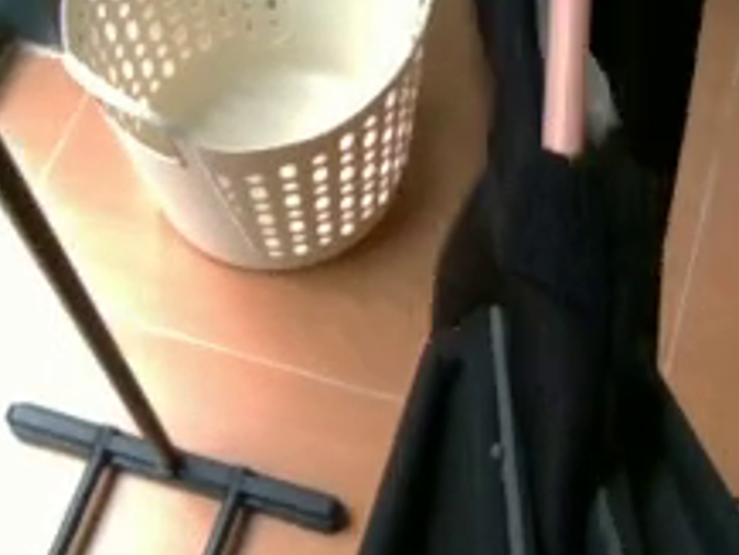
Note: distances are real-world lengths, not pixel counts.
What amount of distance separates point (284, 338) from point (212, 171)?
0.270m

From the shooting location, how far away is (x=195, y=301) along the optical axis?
1.328 meters

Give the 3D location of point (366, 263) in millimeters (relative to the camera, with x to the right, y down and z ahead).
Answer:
(-2, -14, 1342)

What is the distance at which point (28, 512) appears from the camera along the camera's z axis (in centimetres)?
121.9

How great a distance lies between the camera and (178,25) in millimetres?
1335

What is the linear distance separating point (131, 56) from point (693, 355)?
0.737 meters

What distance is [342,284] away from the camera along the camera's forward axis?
133.1cm

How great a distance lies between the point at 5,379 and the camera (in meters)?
1.296

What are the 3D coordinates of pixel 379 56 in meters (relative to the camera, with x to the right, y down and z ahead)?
(0.015, -0.250, 1.299)

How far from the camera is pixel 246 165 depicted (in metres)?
1.080

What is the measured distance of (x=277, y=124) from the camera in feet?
4.498

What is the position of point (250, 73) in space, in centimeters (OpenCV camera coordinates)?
(-14.1, -24.4, 138.2)

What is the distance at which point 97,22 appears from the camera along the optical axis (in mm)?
1232

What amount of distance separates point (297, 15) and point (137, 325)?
404 mm

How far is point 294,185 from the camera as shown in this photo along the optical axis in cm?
113.1
